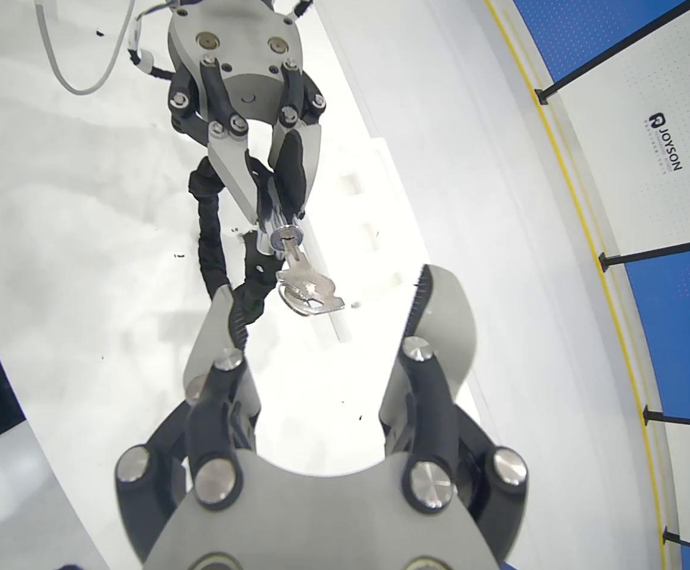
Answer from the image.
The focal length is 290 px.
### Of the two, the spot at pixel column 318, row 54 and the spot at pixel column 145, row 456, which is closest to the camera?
The spot at pixel column 145, row 456

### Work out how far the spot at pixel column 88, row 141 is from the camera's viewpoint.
Approx. 31.9 centimetres

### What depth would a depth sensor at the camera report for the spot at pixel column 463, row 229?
Approx. 150.5 centimetres

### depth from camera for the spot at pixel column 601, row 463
Approx. 194.8 centimetres

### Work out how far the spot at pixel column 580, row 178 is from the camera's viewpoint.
Approx. 224.7 centimetres

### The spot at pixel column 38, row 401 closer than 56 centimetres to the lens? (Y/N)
Y

